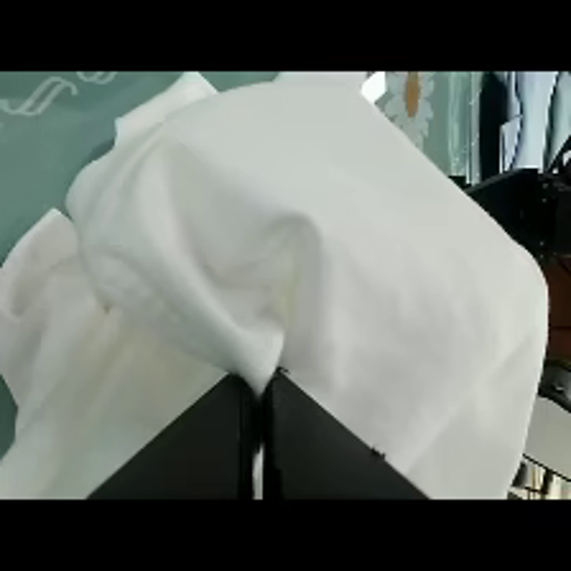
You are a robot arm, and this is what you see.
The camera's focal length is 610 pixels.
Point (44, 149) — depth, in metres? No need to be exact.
0.21 metres.

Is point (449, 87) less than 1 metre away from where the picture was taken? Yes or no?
Yes.

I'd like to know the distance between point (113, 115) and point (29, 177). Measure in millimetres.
47 millimetres.

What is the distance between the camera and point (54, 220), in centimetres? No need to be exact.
21 centimetres.

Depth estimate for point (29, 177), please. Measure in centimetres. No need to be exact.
21 centimetres.

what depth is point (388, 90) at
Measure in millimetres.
481 millimetres.

